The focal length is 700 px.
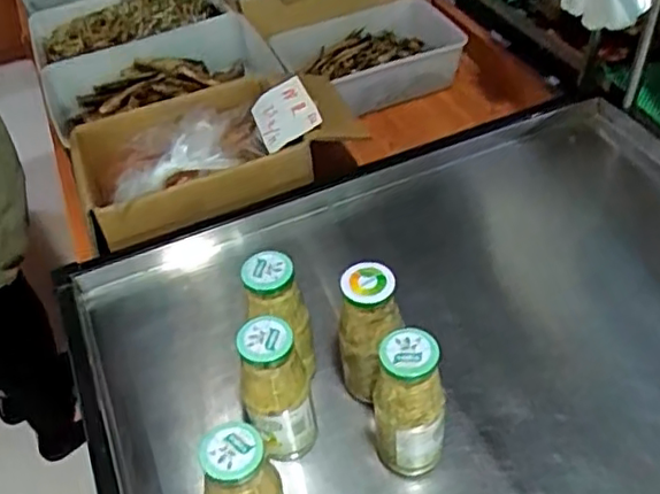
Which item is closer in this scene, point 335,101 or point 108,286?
point 108,286

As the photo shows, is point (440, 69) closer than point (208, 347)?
No

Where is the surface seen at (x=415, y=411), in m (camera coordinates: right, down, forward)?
(0.074, 0.143, 0.606)

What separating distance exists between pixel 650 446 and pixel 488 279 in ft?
0.870

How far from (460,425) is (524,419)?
66mm

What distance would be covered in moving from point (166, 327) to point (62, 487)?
40.21 inches

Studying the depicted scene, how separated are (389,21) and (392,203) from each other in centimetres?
46.2

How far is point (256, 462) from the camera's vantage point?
1.755 feet

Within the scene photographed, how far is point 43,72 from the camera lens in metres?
1.187

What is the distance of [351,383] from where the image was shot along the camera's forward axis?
0.726 m

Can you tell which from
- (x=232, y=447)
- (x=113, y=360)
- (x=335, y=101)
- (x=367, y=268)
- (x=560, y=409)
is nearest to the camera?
(x=232, y=447)

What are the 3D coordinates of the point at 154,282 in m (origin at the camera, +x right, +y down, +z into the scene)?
(-0.224, 0.045, 0.897)

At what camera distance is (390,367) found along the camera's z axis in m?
0.584

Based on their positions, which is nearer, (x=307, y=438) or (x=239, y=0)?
(x=307, y=438)

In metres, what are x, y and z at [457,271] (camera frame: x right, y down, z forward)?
(0.157, 0.031, 0.865)

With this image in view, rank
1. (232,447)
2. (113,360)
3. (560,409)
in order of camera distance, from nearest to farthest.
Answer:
1. (232,447)
2. (560,409)
3. (113,360)

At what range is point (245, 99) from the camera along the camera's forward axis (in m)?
1.062

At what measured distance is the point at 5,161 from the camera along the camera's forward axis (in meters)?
1.132

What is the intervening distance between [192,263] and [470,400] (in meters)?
0.397

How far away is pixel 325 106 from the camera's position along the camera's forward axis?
3.844 feet

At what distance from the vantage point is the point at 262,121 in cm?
101.8

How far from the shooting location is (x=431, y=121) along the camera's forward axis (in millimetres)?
1260

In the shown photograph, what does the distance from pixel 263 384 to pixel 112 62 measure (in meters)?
0.783
